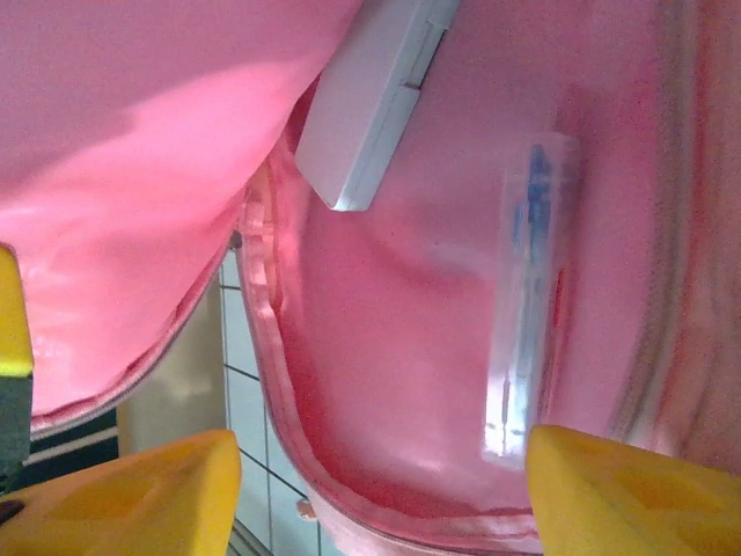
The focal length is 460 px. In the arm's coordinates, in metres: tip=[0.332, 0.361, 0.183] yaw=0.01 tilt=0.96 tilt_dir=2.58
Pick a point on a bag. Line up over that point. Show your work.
Bag: at (109, 266)
Where the gripper would land: (585, 383)
Offset right in the image ≈ -0.141 m
Offset up in the image ≈ 0.042 m
Image right, in the arm's axes = (cos(yaw), sin(yaw)) = (cos(0.01), sin(0.01)) = (1.000, 0.010)
Image up, in the arm's axes = (-sin(yaw), cos(yaw)) = (-0.010, 1.000)
Move = offset right × image right + offset up × image up = -0.141 × (1.000, 0.010) + 0.042 × (-0.010, 1.000) = (-0.141, 0.041) m
Target = tip + move = (0.332, 0.361) + (-0.141, 0.041) = (0.191, 0.402) m
Distance to move = √((-0.141)² + 0.041²) = 0.147 m
Lined up already (within 0.02 m)? 0.147 ≥ 0.02, so no
